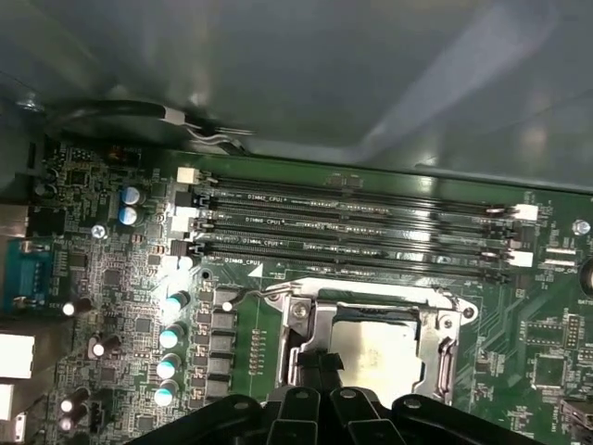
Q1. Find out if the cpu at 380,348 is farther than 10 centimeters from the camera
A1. Yes

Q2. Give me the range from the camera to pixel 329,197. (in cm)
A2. Around 17 centimeters

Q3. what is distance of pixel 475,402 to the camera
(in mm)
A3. Around 179 millimeters

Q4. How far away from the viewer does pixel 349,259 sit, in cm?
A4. Around 17 centimeters

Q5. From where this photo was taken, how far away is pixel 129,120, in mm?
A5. Around 128 millimeters

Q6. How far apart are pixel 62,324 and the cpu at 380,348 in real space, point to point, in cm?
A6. Around 14 centimeters

